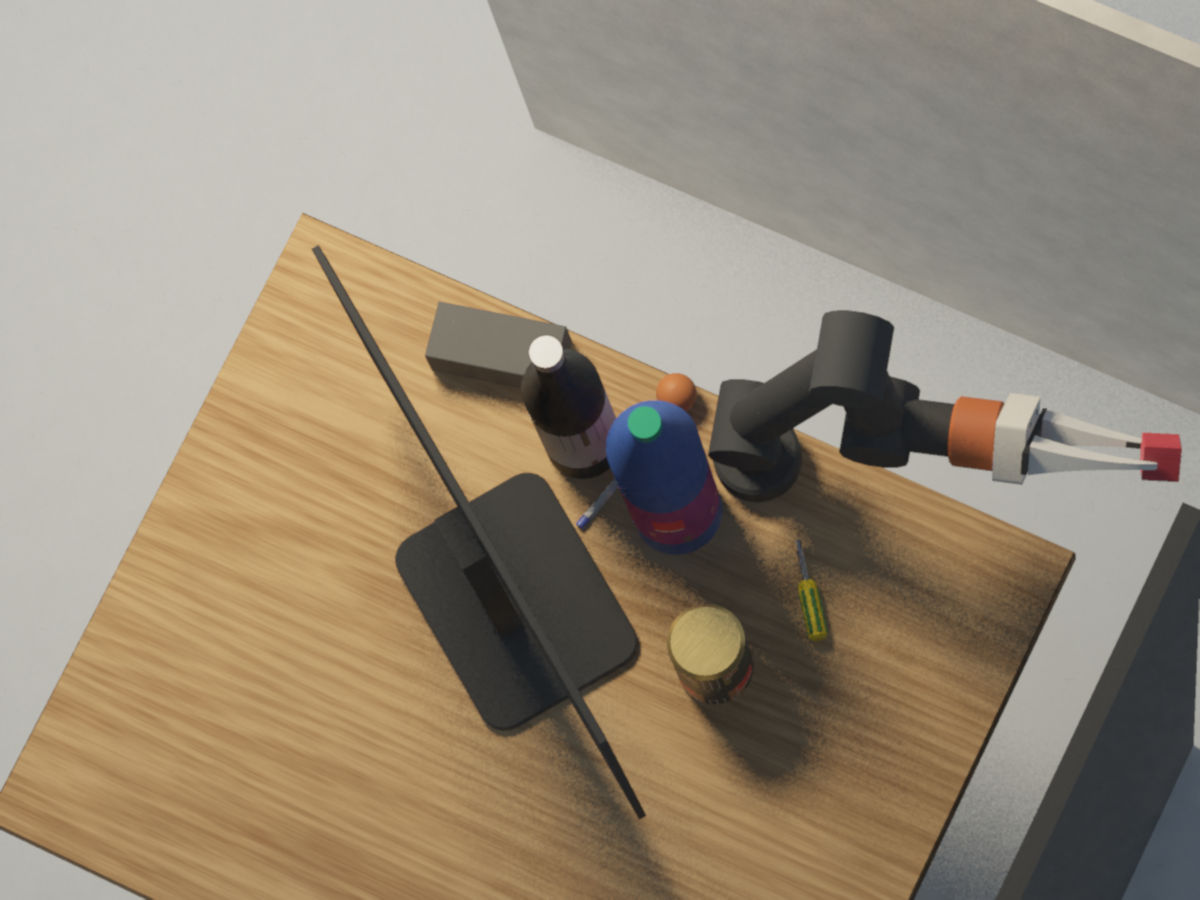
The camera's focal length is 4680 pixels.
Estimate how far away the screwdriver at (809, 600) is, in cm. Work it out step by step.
Actual span ~ 10.2 cm
Edge pixels: (797, 540), (818, 640)
Span in pixels = sqrt((818 - 797)**2 + (640 - 540)**2) = 102 px
Depth = focal length * actual span / span in pixels = 4680 * 10.2 / 102 = 468.0 cm
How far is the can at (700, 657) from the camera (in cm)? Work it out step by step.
Actual span ~ 7.3 cm
Edge pixels: (674, 668), (746, 639)
Span in pixels = sqrt((746 - 674)**2 + (668 - 639)**2) = 78 px
Depth = focal length * actual span / span in pixels = 4680 * 7.3 / 78 = 438.0 cm
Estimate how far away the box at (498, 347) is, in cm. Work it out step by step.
Actual span ~ 6.8 cm
Edge pixels: (491, 382), (505, 314)
Span in pixels = sqrt((505 - 491)**2 + (382 - 314)**2) = 69 px
Depth = focal length * actual span / span in pixels = 4680 * 6.8 / 69 = 461.2 cm
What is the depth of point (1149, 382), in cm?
518.8
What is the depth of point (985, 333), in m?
5.27
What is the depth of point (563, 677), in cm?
409.5
